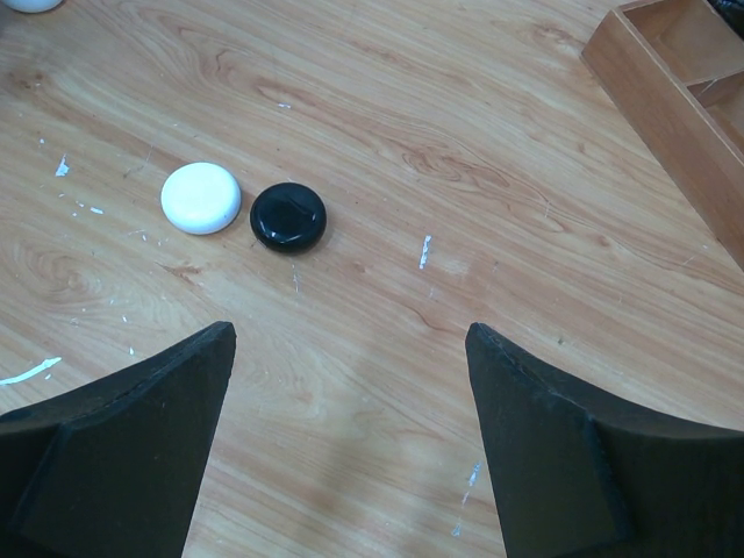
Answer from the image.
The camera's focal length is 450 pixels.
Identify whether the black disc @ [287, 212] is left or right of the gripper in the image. Left.
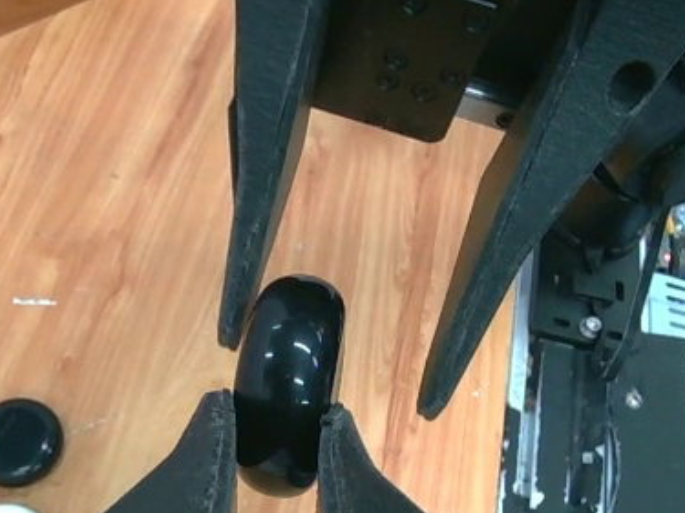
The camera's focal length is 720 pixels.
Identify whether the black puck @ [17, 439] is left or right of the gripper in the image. Left.
